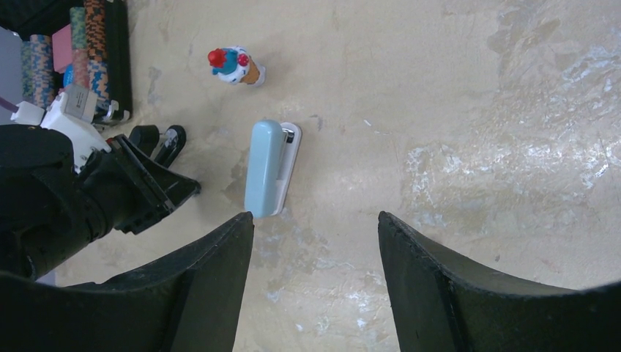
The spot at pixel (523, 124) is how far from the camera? 253 mm.
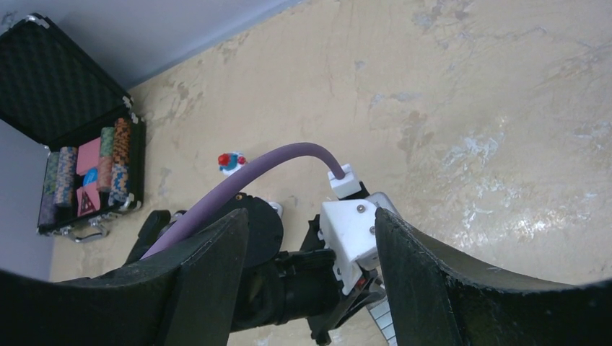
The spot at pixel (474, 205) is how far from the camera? 372 mm.
